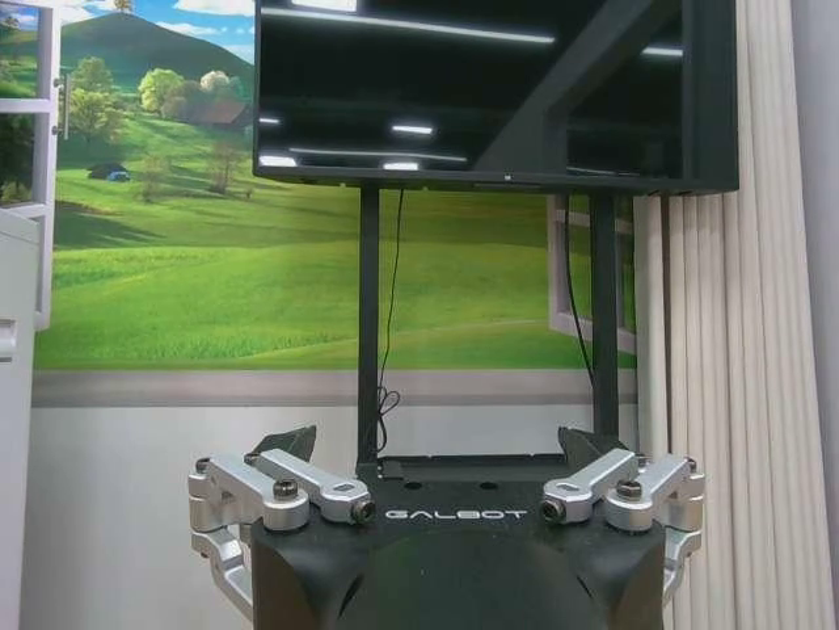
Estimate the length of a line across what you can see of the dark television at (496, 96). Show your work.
Real span ≈ 93.8 cm
Edge pixels: (257, 96), (734, 96)
Span in the image = 734 - 257 = 477 px
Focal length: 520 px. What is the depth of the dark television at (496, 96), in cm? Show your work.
Depth = focal length × real span / span in the image = 520 × 93.8 / 477 = 102.3 cm
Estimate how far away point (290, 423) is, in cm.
118.2
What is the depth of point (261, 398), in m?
1.183
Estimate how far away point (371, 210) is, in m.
1.072
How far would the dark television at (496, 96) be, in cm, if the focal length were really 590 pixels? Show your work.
Depth = focal length × real span / span in the image = 590 × 93.8 / 477 = 116.0 cm
